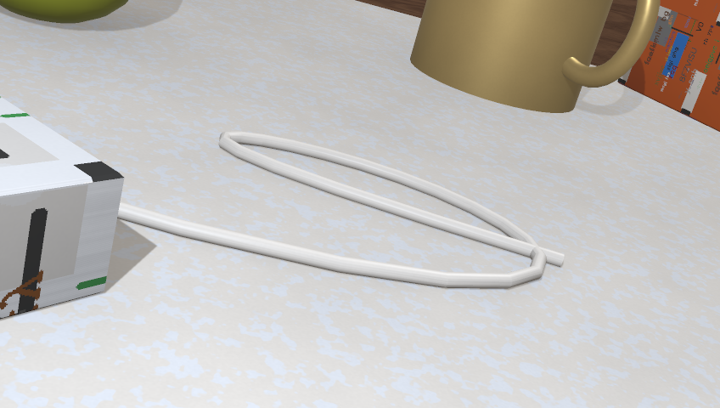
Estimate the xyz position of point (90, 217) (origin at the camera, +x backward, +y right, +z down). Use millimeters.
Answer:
(-184, -53, 3)

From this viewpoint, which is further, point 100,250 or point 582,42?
point 582,42

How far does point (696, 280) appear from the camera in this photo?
29.7 centimetres

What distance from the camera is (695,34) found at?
1.780 ft

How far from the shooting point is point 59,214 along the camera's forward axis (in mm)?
177

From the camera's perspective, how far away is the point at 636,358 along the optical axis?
23.4 cm

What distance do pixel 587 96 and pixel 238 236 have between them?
343 mm

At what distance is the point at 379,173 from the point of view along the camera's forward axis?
307mm

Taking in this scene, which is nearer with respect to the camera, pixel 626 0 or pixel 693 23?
pixel 693 23

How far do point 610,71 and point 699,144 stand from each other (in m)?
0.087

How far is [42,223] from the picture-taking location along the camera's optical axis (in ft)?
0.574

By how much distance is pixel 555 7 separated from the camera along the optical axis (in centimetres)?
43.7

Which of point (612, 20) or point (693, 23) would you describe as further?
point (612, 20)

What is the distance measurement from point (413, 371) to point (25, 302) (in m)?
0.081

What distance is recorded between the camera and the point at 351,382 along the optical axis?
190 mm

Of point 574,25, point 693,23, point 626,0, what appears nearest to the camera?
point 574,25

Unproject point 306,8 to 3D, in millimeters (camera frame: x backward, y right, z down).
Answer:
(-547, -32, -115)

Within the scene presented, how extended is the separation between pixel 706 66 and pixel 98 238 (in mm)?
439

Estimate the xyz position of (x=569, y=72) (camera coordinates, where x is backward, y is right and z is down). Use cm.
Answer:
(-44.9, 10.1, -6.4)

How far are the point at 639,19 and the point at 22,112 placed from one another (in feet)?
0.986

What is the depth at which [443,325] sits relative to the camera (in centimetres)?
22.4

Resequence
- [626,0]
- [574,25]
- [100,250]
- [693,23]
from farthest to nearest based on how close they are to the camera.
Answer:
1. [626,0]
2. [693,23]
3. [574,25]
4. [100,250]

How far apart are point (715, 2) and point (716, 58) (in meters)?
0.032
